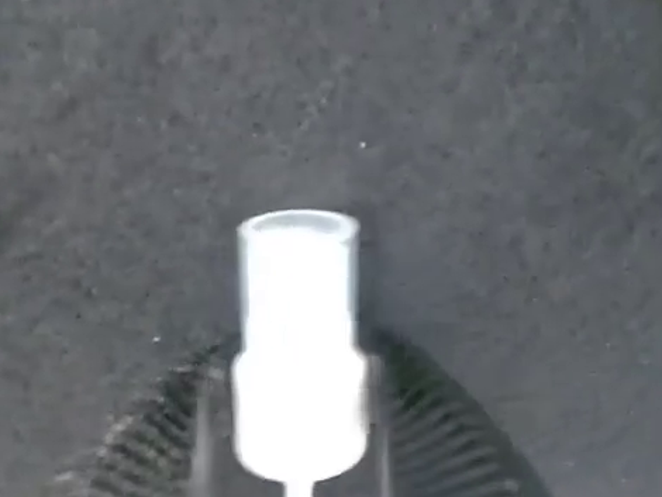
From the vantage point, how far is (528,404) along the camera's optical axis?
5.41 inches

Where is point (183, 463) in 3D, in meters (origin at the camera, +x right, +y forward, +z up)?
(-0.023, 0.097, -0.033)

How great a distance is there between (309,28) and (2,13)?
0.048 m

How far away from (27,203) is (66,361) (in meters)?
0.031

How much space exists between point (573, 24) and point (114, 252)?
9.0 cm

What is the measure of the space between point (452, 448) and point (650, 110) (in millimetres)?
72

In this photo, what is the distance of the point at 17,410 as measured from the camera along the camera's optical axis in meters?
0.124

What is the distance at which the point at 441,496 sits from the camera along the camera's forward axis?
90 millimetres

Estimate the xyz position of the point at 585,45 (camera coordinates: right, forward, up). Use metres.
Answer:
(0.044, 0.112, 0.035)

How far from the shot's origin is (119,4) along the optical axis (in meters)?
0.102

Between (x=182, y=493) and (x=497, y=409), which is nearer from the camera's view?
(x=182, y=493)

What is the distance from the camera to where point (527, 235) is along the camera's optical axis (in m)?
0.123

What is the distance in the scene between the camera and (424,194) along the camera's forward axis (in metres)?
0.117

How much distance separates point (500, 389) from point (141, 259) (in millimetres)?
79

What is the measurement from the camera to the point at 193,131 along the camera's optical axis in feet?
0.355

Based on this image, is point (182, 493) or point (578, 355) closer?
point (182, 493)

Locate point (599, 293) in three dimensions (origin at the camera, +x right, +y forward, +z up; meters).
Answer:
(0.055, 0.130, -0.009)

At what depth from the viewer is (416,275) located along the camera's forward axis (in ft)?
0.403

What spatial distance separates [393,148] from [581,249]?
4.4cm

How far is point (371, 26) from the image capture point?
10.6 centimetres
